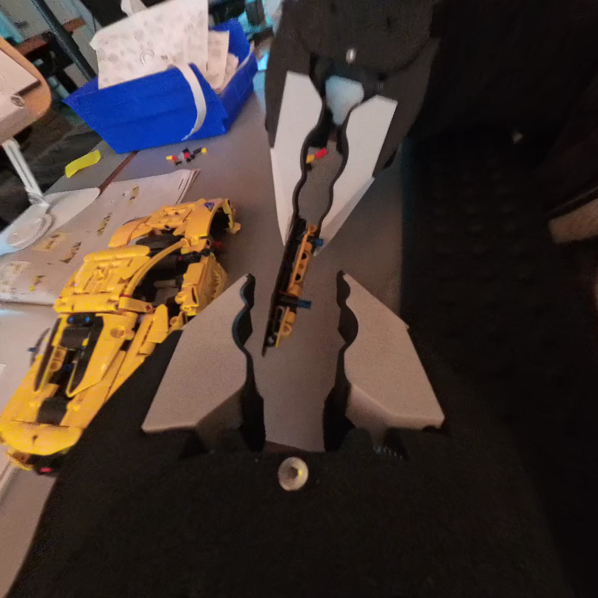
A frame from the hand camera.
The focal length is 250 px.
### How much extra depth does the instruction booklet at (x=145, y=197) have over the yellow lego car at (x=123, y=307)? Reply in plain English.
The instruction booklet at (x=145, y=197) sits 215 mm further back.

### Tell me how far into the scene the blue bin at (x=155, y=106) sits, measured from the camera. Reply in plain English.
About 424 mm from the camera.

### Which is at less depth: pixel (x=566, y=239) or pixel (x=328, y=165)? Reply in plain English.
It's pixel (x=566, y=239).

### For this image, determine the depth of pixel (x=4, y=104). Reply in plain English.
About 308 mm from the camera.

